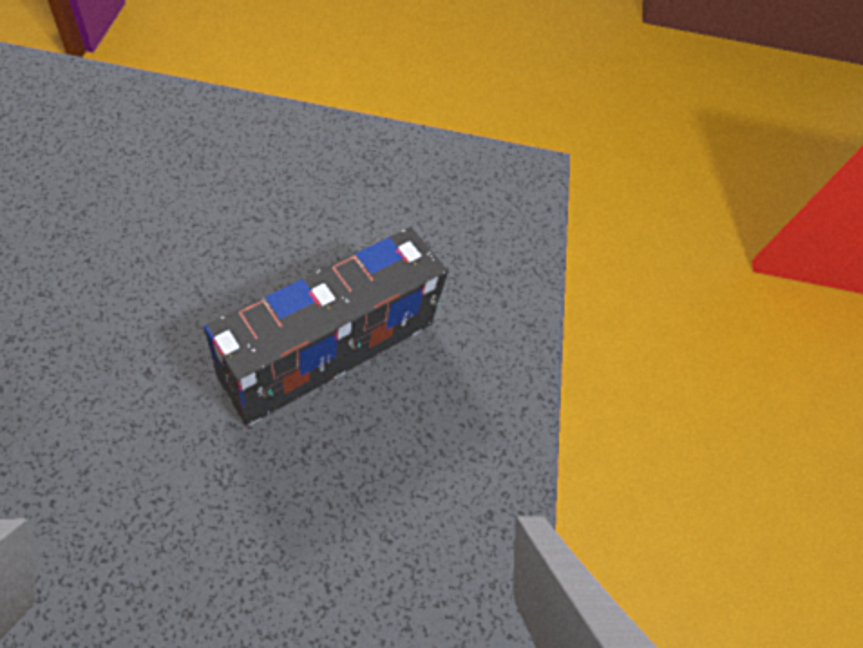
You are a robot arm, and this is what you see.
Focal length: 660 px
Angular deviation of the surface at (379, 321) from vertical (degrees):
0°
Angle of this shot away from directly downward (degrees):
33°
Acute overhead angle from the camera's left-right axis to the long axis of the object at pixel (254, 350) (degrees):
37°
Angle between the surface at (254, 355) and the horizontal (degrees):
0°
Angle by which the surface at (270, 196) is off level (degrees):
0°
